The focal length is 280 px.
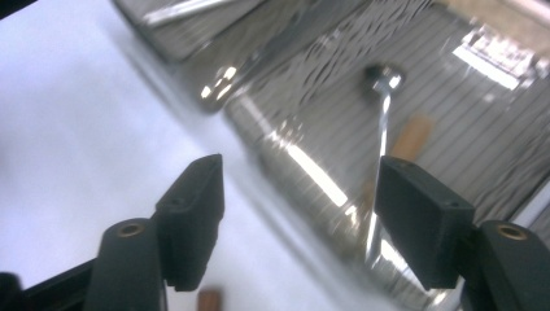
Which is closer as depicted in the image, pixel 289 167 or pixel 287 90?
pixel 289 167

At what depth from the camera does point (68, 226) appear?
0.234m

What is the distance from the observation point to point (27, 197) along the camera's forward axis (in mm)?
246

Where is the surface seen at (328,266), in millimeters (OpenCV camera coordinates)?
(40, 81, 207)

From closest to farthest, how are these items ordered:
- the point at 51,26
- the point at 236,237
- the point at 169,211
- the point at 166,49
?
the point at 169,211 → the point at 166,49 → the point at 236,237 → the point at 51,26

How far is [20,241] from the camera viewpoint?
9.14 inches

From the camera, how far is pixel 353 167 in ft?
0.758

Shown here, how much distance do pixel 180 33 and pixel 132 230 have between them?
0.287 m

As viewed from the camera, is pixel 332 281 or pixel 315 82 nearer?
pixel 332 281

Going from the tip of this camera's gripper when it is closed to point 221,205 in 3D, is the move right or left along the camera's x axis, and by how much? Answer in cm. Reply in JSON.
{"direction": "left", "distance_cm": 2.7}

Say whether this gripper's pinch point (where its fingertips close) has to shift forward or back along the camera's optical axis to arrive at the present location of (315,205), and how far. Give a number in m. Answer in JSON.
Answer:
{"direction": "forward", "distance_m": 0.078}

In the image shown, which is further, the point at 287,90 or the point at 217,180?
the point at 287,90

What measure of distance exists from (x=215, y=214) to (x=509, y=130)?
260mm

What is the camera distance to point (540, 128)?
0.230m

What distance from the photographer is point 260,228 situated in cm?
22.1

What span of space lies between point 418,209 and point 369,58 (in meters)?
0.226

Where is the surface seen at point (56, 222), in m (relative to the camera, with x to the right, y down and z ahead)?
(-0.184, 0.056, 0.236)

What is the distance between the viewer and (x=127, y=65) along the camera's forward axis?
29.3 cm

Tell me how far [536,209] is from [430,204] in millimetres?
204

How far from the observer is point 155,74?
0.938 ft

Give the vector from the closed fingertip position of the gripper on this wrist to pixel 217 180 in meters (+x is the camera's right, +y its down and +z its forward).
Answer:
(-0.028, 0.002, -0.020)

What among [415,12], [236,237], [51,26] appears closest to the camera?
[236,237]

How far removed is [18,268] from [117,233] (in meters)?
0.242

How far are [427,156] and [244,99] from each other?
156 mm

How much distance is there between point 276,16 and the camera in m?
0.222

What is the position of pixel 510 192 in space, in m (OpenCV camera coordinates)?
(0.175, 0.027, 0.208)

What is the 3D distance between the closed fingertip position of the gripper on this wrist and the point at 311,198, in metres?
0.080
